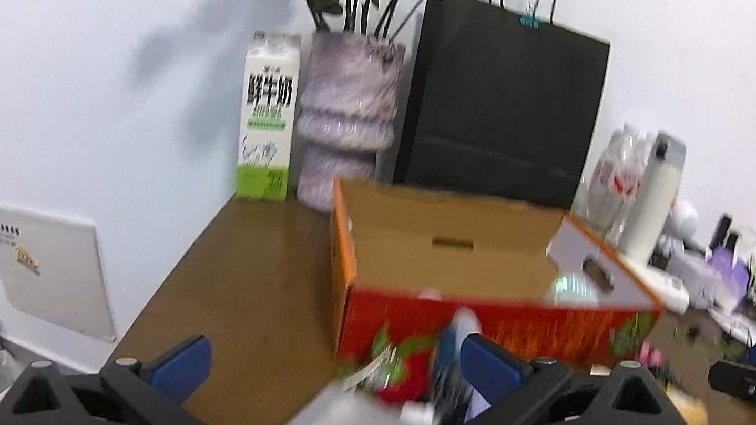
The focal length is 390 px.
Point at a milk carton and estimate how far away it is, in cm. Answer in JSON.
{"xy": [271, 74], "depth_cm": 47.5}
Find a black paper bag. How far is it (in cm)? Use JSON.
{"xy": [513, 86], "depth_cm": 45.2}
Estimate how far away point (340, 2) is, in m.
0.42
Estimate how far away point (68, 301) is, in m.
0.81
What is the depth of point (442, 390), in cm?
22.2
